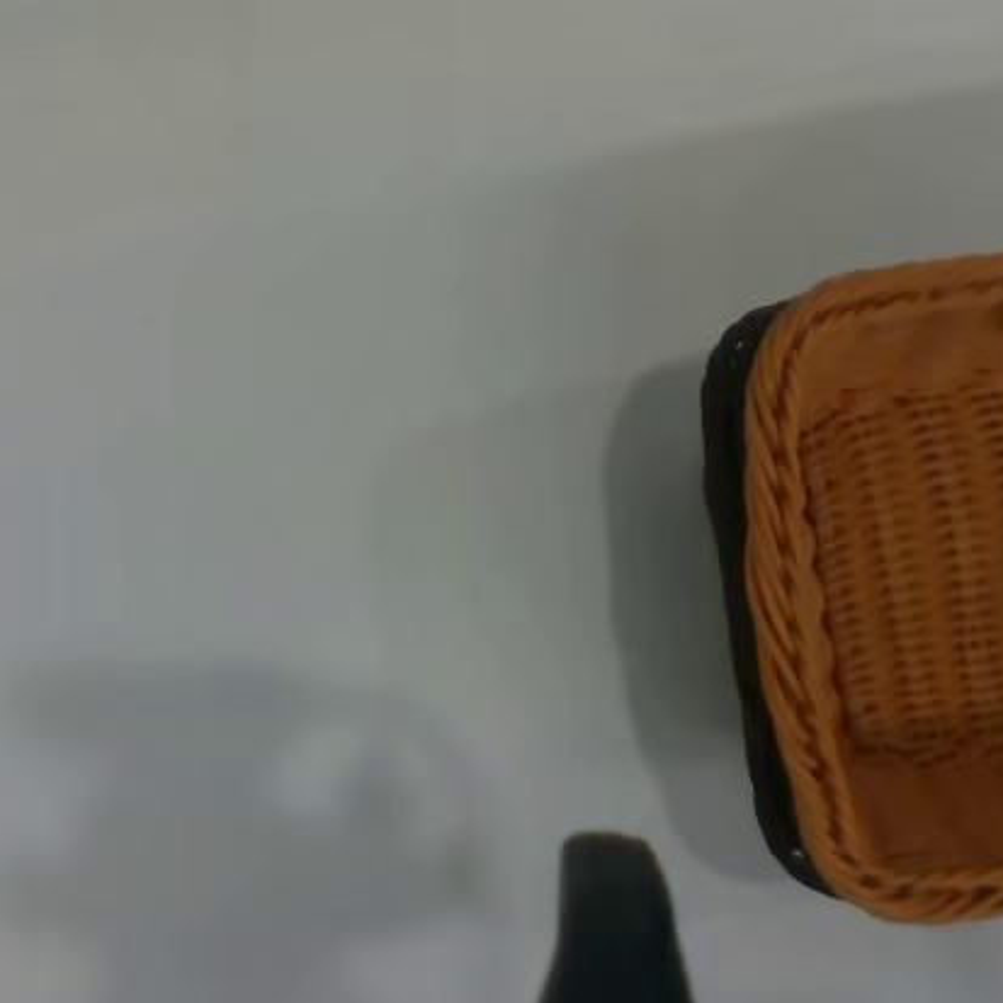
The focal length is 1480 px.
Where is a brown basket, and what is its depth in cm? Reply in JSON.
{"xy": [967, 474], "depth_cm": 54.9}
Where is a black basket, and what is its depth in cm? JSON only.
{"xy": [724, 394], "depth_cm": 53.1}
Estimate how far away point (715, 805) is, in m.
0.577
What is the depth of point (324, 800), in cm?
56.4
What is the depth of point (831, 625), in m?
0.542
